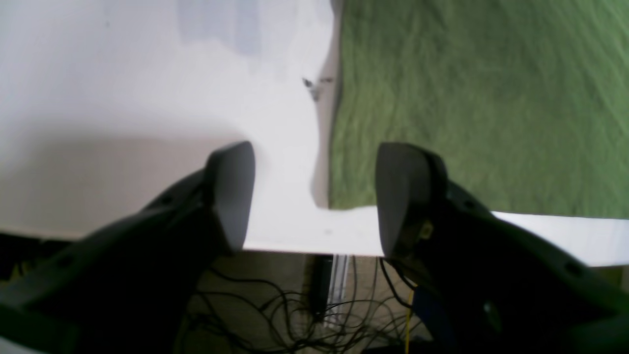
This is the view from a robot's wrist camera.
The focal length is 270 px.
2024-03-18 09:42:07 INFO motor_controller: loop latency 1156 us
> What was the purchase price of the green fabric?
The photo cannot show this.
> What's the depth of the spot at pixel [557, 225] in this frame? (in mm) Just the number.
206
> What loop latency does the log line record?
1156 us
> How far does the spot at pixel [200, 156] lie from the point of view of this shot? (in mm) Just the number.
143
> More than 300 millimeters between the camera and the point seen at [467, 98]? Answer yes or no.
no
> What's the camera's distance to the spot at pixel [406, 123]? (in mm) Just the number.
170
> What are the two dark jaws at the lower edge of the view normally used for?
They are normally used for gripping and holding objects.
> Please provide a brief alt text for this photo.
Dark gripper jaws over green cloth on a white table
